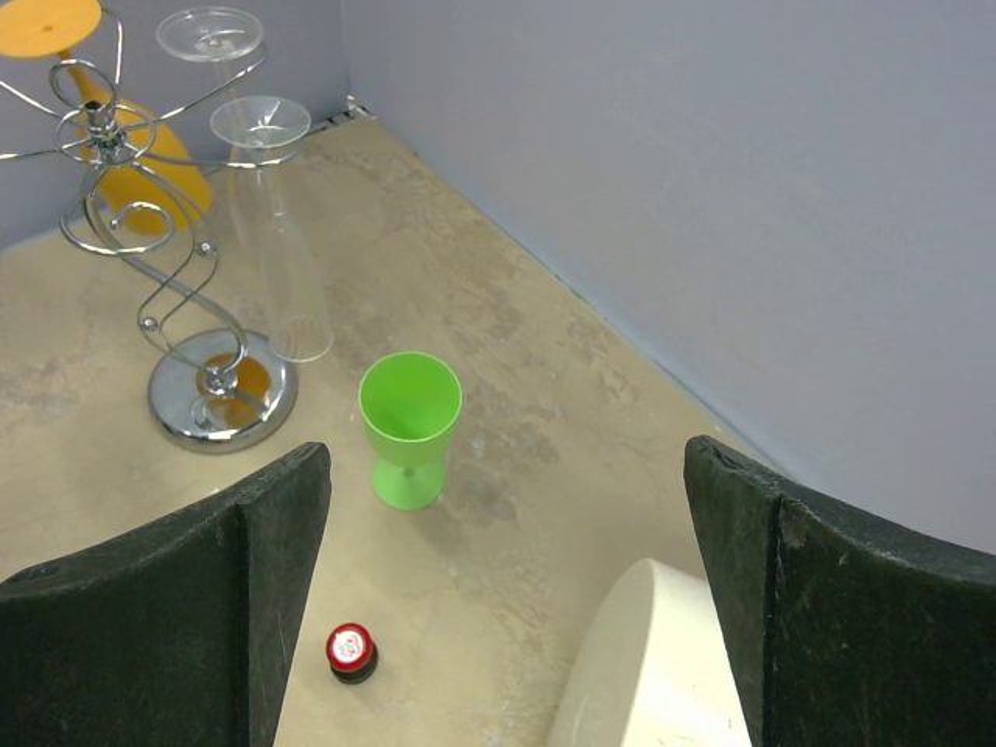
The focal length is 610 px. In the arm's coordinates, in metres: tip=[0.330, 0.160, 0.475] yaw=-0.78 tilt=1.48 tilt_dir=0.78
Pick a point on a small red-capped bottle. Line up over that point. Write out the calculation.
Small red-capped bottle: at (350, 649)
Spot straight below the gripper: (426, 691)
Offset right in the picture ~ -0.063 m
Offset up in the picture ~ 0.018 m
Picture right, in the arm's axes = (cos(yaw), sin(yaw)) = (cos(-0.78), sin(-0.78)) = (0.711, -0.703)
Picture up, in the arm's axes = (-sin(yaw), cos(yaw)) = (0.703, 0.711)
Move = offset right * picture right + offset up * picture up = -0.063 * (0.711, -0.703) + 0.018 * (0.703, 0.711) = (-0.032, 0.057) m
Target = tip + move = (0.330, 0.160) + (-0.032, 0.057) = (0.298, 0.217) m
Length of the move = sqrt((-0.032)**2 + 0.057**2) = 0.065 m
Already lined up (within 0.02 m)? 0.065 >= 0.02, so no
